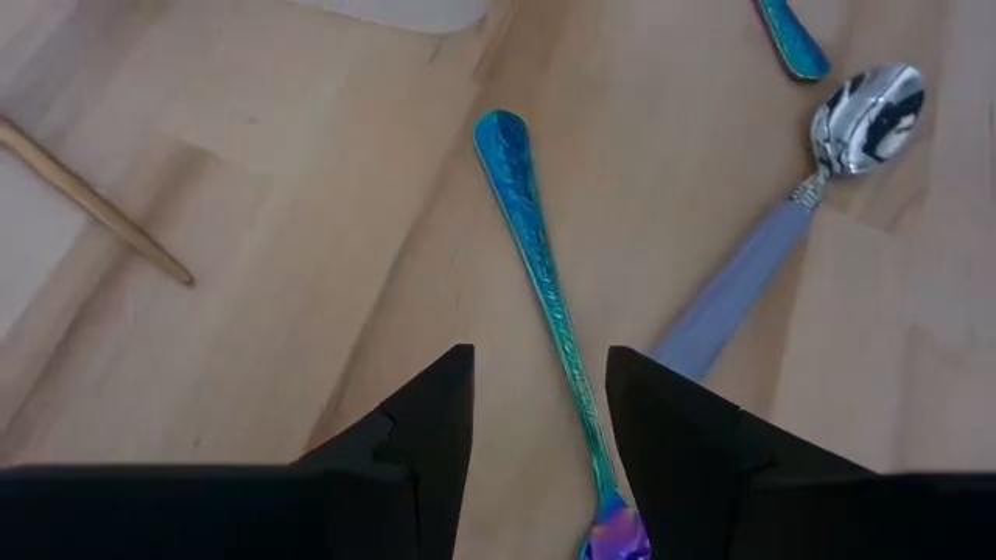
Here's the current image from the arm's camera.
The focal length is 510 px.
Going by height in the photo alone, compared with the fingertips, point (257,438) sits lower.
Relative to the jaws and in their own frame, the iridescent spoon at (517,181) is 0.5 cm left, 2.9 cm up and 8.2 cm forward.
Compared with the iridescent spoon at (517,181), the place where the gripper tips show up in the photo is lower.
